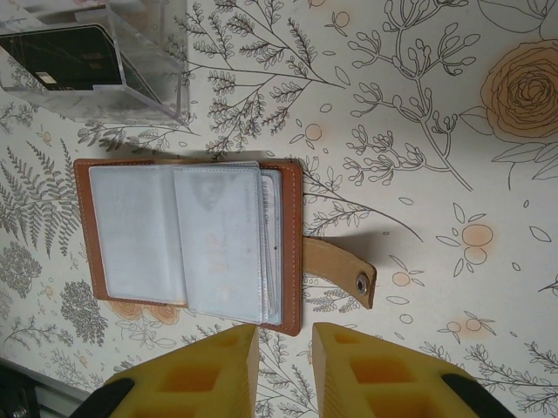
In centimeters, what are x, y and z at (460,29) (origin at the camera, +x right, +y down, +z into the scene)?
(7.7, -7.7, 14.4)

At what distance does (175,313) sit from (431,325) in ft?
0.572

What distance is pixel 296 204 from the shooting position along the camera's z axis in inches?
7.38

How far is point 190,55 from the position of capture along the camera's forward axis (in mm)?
200

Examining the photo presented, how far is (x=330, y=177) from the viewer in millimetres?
181

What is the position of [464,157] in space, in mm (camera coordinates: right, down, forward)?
(83, -23, 154)

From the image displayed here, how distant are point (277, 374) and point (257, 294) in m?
0.064

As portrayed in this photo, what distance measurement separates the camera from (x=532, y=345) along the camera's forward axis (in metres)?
0.159

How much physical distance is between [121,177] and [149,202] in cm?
2.5

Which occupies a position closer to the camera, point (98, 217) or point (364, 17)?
point (364, 17)

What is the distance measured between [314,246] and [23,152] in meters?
0.263

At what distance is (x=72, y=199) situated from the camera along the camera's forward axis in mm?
271

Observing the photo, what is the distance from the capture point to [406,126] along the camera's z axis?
6.34 inches

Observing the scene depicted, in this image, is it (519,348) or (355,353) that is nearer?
(355,353)

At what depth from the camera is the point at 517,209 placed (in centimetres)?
15.0

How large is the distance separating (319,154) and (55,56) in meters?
0.161

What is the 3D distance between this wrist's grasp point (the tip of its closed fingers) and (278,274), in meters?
0.106

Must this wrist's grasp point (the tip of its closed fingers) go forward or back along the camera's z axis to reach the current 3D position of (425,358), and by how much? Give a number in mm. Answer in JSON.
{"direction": "back", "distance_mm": 24}

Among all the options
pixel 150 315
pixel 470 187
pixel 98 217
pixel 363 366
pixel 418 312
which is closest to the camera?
pixel 363 366

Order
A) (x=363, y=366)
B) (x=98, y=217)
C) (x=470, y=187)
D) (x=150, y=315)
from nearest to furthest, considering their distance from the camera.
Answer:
1. (x=363, y=366)
2. (x=470, y=187)
3. (x=98, y=217)
4. (x=150, y=315)

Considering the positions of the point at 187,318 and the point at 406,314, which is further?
the point at 187,318

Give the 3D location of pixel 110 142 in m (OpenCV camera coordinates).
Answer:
(-0.122, -0.047, 0.241)

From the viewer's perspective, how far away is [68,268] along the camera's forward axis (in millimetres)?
293

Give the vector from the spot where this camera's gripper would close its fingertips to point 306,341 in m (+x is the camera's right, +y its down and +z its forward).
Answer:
(0.014, 0.047, 0.117)

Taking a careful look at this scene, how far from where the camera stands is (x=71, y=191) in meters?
0.269

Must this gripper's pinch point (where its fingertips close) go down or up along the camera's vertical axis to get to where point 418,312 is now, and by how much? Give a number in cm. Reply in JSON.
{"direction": "down", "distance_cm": 1.9}

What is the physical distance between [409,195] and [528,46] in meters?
0.076
